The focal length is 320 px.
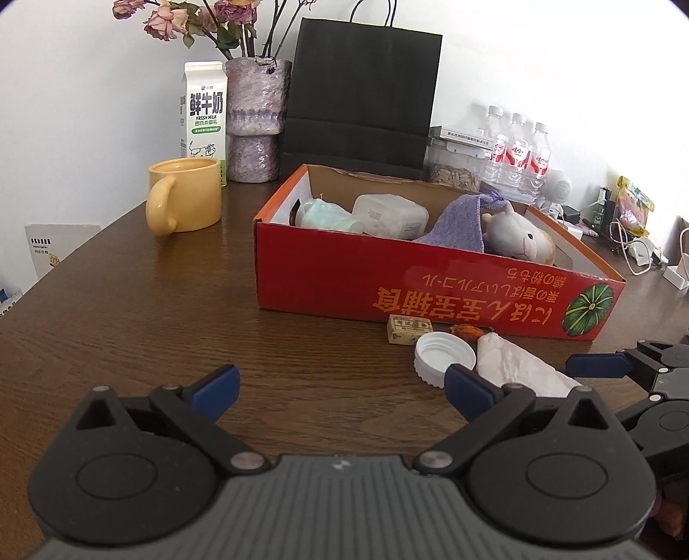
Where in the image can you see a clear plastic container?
(389, 213)

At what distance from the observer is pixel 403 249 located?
206 millimetres

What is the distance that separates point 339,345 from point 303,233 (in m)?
0.079

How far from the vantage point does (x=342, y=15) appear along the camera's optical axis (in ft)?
1.568

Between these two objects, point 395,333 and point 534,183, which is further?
point 534,183

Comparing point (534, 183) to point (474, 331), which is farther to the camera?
point (534, 183)

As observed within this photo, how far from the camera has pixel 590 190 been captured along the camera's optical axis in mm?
648

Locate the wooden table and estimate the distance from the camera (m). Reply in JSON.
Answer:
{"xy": [150, 310], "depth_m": 0.222}

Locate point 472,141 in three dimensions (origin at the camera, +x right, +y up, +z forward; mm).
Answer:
(214, 239, 458)

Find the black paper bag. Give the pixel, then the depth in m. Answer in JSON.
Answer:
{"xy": [366, 90], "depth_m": 0.481}

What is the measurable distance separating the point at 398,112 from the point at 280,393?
1.653 ft

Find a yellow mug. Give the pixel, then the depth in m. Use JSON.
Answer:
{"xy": [185, 200], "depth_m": 0.330}

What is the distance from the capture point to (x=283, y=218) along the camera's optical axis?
0.875 feet

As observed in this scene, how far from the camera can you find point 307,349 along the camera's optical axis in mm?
211

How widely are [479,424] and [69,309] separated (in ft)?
0.996

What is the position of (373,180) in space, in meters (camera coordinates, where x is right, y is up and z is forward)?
(0.041, 0.139, 0.401)

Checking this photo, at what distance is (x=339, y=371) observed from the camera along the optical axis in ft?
0.646

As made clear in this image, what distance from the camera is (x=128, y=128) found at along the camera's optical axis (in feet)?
1.907

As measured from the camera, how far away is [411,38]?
426 mm

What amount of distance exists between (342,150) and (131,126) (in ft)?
1.744

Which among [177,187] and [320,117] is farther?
[320,117]
